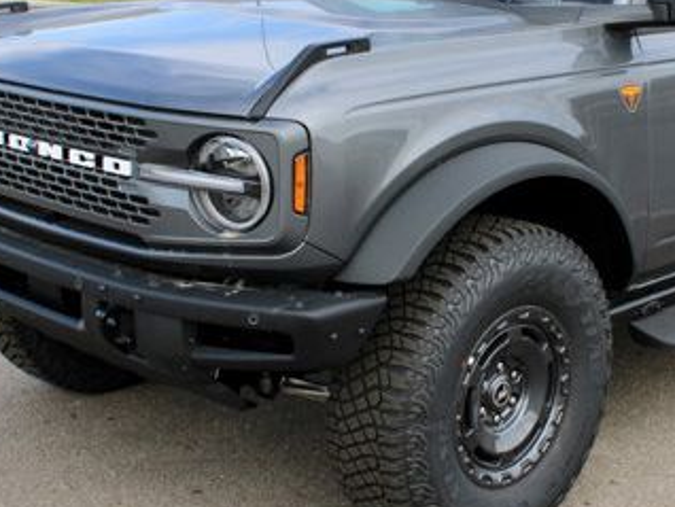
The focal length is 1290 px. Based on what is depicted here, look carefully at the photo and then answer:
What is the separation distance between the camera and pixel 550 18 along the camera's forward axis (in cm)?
372

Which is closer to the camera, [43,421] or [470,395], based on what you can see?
[470,395]

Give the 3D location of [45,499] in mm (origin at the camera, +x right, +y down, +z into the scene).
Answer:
(-842, 712, 3867)

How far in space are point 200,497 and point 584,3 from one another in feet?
6.14

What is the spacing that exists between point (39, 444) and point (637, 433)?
196 cm

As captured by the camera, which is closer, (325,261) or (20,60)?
(325,261)

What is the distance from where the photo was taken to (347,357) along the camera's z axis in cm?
307

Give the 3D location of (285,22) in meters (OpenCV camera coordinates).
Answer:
(-0.15, -0.65, 3.61)

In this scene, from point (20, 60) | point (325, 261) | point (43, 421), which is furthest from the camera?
point (43, 421)

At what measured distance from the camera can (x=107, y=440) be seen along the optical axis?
4.29m

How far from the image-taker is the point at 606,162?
3.66 m

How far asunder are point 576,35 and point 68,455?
2051mm

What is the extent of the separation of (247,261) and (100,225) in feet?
1.65

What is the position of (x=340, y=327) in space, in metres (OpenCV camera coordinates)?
(0.01, 0.17, 3.02)

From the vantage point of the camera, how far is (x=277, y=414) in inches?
177

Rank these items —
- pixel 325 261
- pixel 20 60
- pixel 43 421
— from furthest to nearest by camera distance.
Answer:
pixel 43 421, pixel 20 60, pixel 325 261

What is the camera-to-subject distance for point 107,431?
14.3 feet

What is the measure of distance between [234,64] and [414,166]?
0.51 meters

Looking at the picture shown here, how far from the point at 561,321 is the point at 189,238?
1068 mm

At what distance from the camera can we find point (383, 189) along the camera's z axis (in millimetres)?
3103

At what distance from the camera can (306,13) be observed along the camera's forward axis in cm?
381

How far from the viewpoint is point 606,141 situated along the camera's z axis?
12.0 feet
